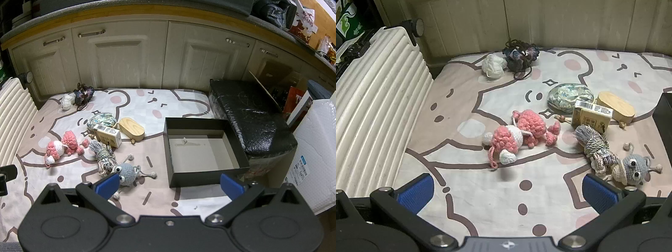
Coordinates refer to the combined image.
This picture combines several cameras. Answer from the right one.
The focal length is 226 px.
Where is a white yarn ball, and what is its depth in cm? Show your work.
Position in the image: (492, 66)
Edges: (489, 78), (498, 55)
Apparent span = sqrt((498 - 489)^2 + (78 - 55)^2) = 25 px
True span: about 6.2 cm
Depth = focal length * true span / apparent span = 226 * 6.2 / 25 = 56.0 cm
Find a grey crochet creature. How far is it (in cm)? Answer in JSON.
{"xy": [634, 167], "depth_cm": 31.7}
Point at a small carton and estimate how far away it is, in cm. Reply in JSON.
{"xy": [591, 115], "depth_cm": 40.1}
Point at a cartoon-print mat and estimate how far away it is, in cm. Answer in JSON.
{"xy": [478, 210], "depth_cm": 35.3}
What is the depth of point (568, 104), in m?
0.444
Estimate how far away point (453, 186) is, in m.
0.389
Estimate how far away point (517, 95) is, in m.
0.520
